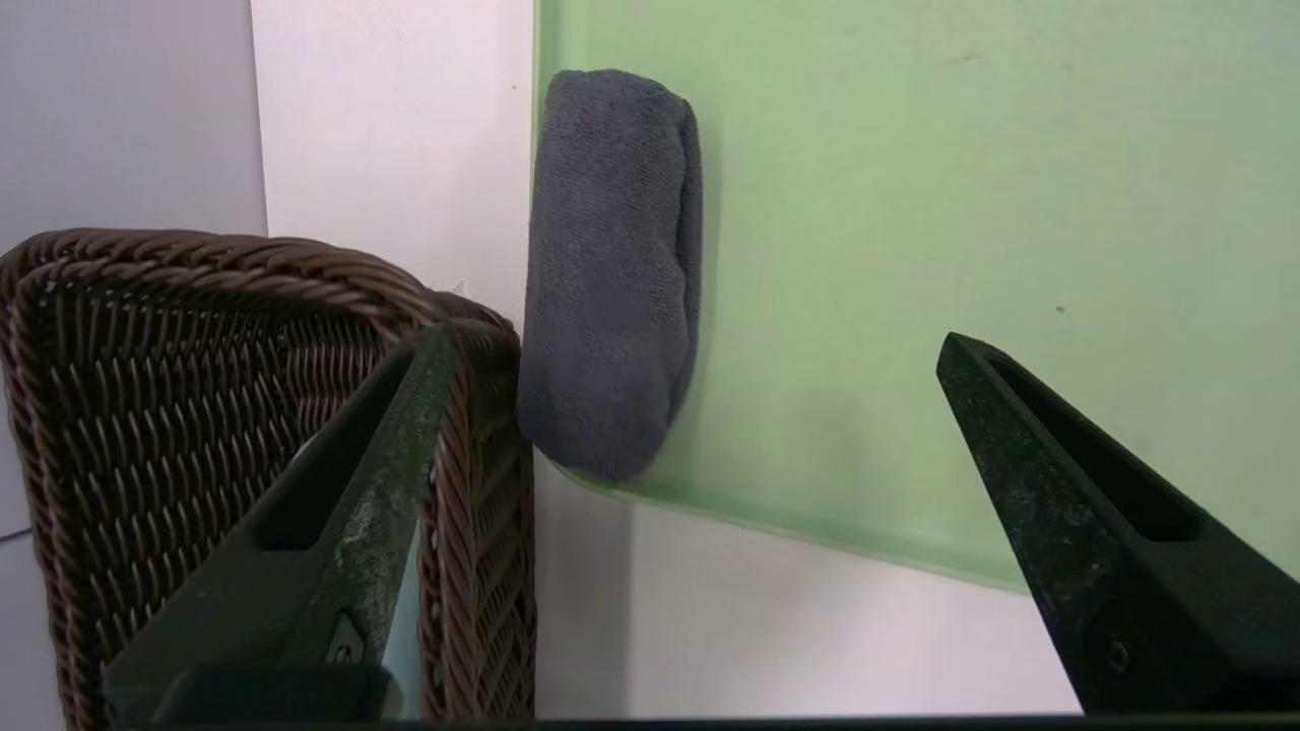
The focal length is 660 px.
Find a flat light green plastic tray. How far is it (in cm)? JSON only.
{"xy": [965, 204], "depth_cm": 19.8}
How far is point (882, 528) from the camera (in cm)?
22.7
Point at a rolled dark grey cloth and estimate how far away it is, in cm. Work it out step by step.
Pixel: (611, 268)
Edge pixels: (601, 481), (627, 73)
Size in the image = √((627 - 601)² + (481 - 73)²) = 409 px
Physical size ≈ 12.8 cm
Depth = focal length · physical size / size in the image = 660 · 12.8 / 409 = 20.7 cm
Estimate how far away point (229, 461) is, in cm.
30.5
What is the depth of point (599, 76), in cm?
19.1
